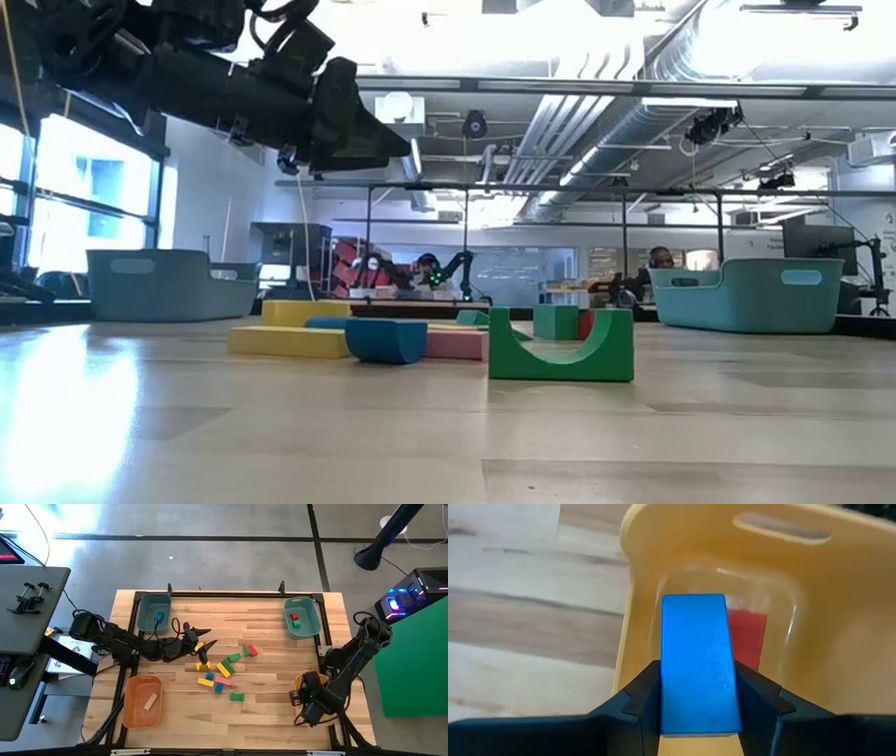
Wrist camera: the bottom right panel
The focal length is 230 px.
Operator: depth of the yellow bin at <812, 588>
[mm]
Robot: That's 154 mm.
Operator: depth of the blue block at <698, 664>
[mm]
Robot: That's 90 mm.
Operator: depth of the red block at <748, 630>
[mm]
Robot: That's 161 mm.
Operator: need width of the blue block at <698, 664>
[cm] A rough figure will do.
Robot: Probably around 3 cm.
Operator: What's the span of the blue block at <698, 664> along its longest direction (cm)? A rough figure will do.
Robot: 6 cm.
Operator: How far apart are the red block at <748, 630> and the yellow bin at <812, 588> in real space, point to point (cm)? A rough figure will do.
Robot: Estimated: 5 cm.
